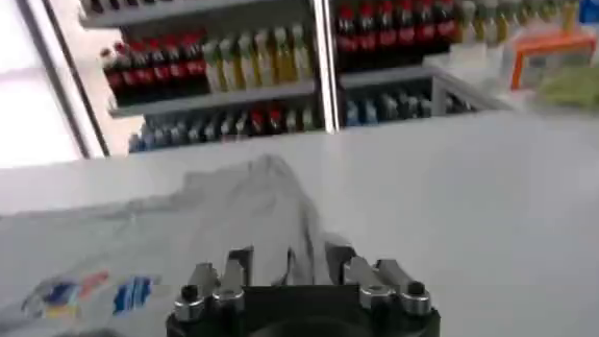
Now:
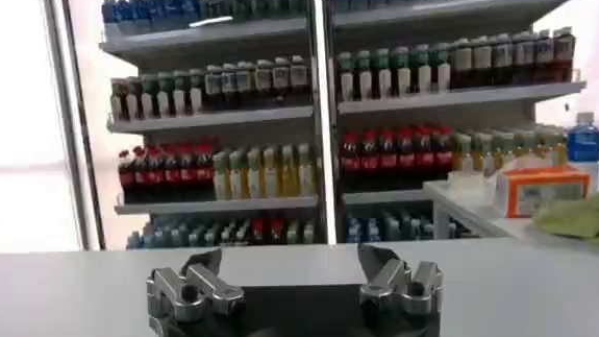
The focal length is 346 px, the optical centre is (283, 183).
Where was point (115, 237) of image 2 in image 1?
[114, 139]
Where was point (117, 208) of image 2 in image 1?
[110, 112]
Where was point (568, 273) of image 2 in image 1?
[563, 139]
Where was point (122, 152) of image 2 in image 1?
[103, 51]
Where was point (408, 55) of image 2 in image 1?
out of view
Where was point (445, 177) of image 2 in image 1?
[446, 51]
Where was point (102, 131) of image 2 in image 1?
[76, 28]
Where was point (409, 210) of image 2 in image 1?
[407, 89]
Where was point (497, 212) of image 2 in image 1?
[501, 85]
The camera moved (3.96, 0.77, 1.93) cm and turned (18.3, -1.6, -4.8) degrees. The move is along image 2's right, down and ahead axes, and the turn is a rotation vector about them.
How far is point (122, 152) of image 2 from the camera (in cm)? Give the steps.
Same point in image 1: (103, 51)
Lens distortion: small
With the camera's turn undone = (103, 51) rotated by (-18.3, 1.6, 4.8) degrees = (133, 155)
Shift in x = 133 − 122 = 11 px
Pixels from centre = 133 − 283 = -150 px
Depth = (focal length × move right − pixels from centre × move ahead) ÷ shift = (346 × 3.96 − (-150) × 1.93) ÷ 11 = (1370.16 − (-289.5)) ÷ 11 = 1659.66 ÷ 11 = 150.9 cm
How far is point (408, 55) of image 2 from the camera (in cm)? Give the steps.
Same point in image 1: out of view, so can't triangulate
Depth ≈ 131.1 cm
